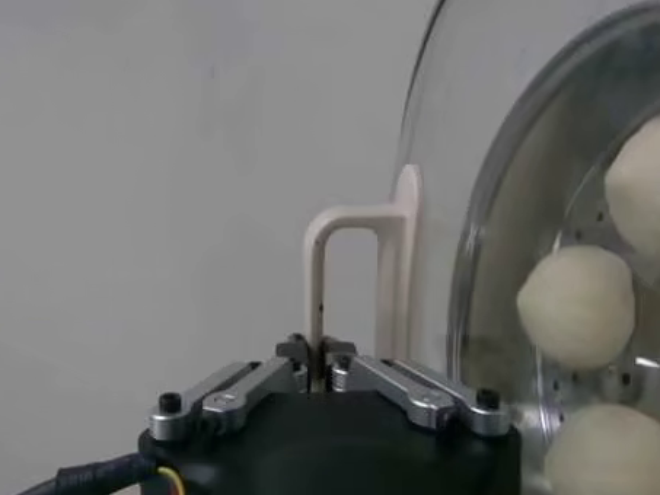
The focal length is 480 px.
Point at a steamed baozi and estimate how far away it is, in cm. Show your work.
Location: (576, 306)
Edge pixels: (575, 246), (575, 369)
Span in pixels = 369 - 246 = 123 px
Physical span ≈ 7.5 cm
Distance = focal length * physical span / span in pixels = 480 * 7.5 / 123 = 29.3 cm
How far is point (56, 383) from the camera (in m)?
0.568
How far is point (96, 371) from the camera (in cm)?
56.6
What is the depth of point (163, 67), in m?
0.509
